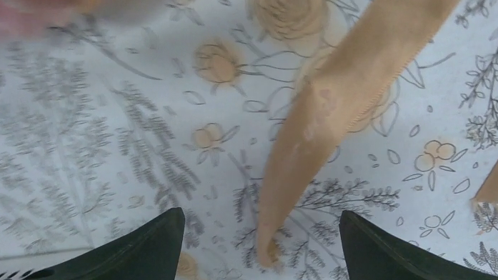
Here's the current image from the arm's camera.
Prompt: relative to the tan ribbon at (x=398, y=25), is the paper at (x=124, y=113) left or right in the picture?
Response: left

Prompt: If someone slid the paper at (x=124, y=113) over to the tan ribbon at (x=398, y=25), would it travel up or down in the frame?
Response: up

